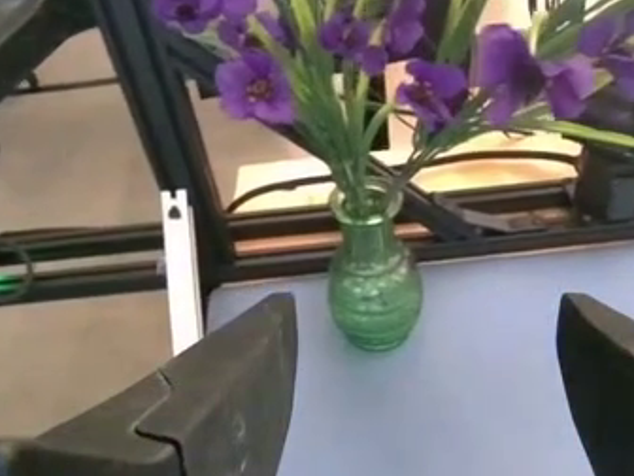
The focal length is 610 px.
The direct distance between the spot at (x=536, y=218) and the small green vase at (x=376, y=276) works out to 7.7 inches.
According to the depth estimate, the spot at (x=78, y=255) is 23.5 inches from the camera.
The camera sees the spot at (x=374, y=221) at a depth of 15.8 inches.
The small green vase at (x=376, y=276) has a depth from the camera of 16.9 inches.
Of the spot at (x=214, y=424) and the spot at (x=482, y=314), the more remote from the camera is the spot at (x=482, y=314).
